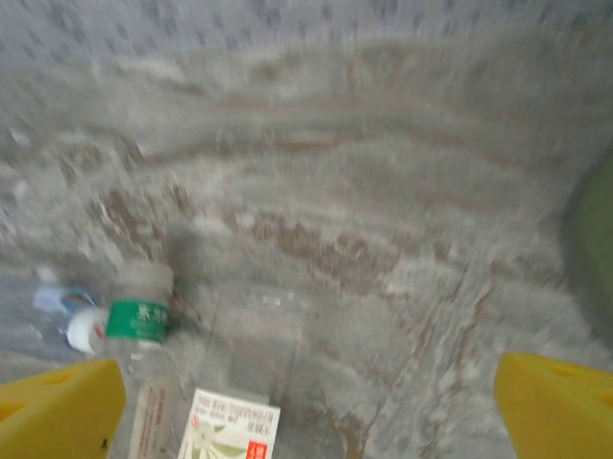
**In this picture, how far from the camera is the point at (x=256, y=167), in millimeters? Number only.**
346

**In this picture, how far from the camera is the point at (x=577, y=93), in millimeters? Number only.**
317

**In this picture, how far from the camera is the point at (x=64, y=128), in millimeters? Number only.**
407

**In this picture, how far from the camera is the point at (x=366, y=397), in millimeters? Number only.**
261

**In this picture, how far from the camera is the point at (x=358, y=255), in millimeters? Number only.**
299

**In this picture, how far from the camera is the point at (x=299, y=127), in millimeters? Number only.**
354

